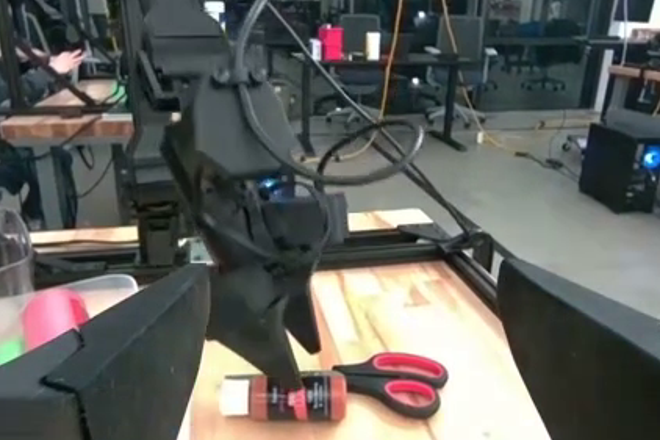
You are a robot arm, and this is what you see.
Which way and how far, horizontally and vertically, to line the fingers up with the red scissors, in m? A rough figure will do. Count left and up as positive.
-0.06, -0.24
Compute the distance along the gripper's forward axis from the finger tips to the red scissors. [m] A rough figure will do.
0.27
